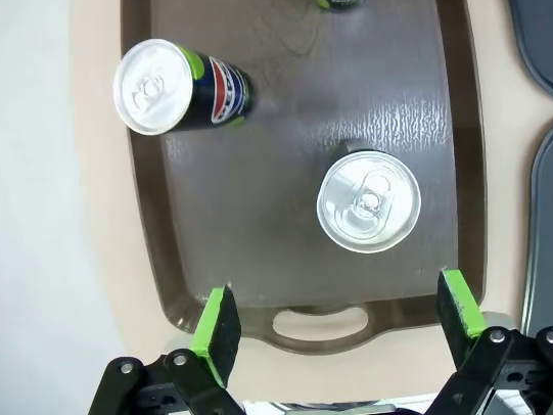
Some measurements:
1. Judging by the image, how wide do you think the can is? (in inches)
2.0 in
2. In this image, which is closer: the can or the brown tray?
the can
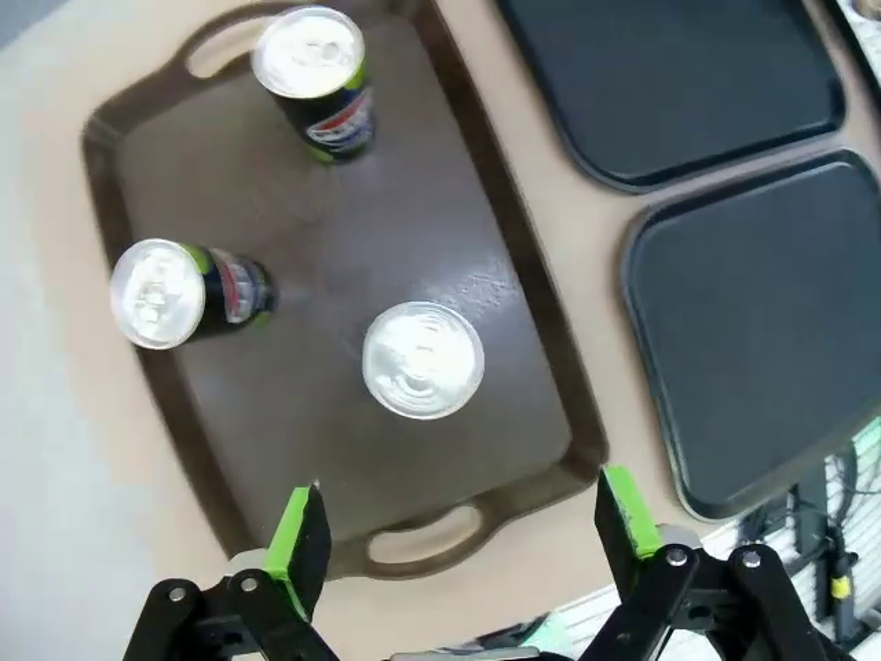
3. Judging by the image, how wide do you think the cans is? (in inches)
2.1 in
